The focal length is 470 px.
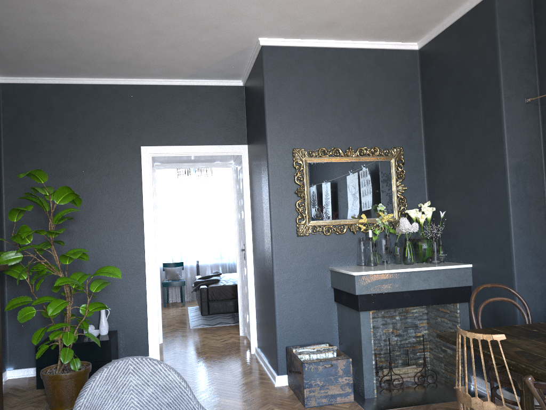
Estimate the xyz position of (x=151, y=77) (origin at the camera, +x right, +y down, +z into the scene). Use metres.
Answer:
(-1.29, -1.43, 4.99)

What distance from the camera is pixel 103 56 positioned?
4368 millimetres

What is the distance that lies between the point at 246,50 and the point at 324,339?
8.91ft

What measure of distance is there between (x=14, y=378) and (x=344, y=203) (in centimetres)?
363

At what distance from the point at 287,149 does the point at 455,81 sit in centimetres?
150

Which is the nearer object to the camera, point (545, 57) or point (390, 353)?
point (545, 57)

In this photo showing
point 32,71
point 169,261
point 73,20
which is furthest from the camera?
point 169,261

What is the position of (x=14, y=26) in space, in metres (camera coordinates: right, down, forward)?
(-2.01, -1.44, 3.68)

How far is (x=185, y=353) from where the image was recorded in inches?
209

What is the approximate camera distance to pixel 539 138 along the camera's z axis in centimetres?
339

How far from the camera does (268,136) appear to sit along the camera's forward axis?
4.13 meters

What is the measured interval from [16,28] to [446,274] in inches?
153

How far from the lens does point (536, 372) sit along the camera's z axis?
71.9 inches

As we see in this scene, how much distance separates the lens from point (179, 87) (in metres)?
5.13

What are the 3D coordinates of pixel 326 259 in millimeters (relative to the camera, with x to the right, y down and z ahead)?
(474, 416, 4180)

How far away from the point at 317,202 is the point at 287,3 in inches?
64.2

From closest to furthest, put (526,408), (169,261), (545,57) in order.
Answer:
(526,408) → (545,57) → (169,261)

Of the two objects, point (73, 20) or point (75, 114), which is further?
point (75, 114)

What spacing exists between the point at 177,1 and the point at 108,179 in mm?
2183

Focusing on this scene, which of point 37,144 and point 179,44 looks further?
point 37,144

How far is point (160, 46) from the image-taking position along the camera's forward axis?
420 cm

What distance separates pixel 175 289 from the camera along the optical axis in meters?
9.45

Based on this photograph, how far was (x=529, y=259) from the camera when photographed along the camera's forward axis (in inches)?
131
